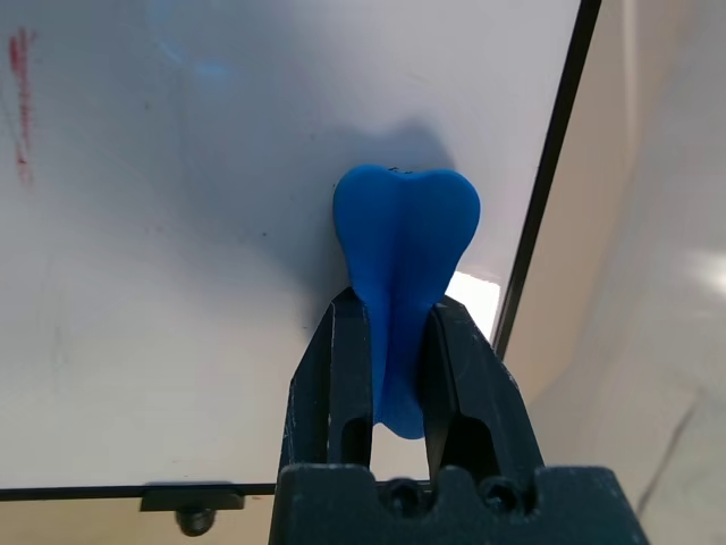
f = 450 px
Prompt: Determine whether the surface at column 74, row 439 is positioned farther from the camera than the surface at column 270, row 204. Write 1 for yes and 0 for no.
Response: 1

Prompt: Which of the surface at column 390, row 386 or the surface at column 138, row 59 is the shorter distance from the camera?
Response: surface at column 138, row 59

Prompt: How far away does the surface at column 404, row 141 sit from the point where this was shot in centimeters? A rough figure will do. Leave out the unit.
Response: 11

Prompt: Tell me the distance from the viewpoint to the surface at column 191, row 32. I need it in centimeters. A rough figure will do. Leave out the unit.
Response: 10

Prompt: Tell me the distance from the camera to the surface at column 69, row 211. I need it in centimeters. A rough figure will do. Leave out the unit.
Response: 11

